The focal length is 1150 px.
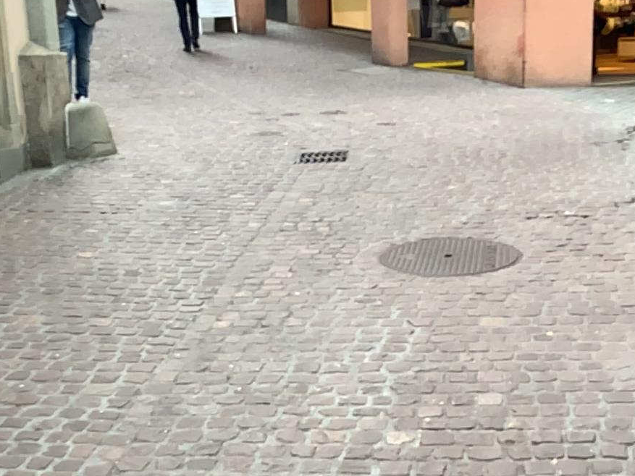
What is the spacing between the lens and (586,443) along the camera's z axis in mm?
3501

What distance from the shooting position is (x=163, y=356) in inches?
177

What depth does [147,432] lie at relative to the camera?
12.5 ft

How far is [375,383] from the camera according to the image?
411cm

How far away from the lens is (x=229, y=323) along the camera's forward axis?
4.86 m
